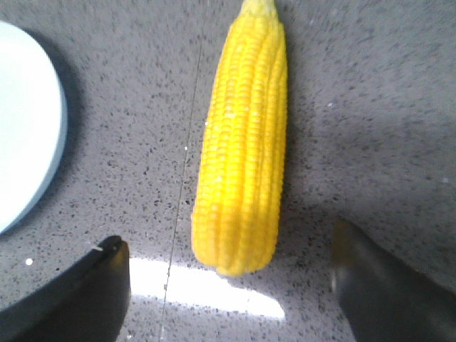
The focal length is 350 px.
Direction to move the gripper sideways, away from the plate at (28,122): right.
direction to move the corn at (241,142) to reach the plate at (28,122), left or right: left
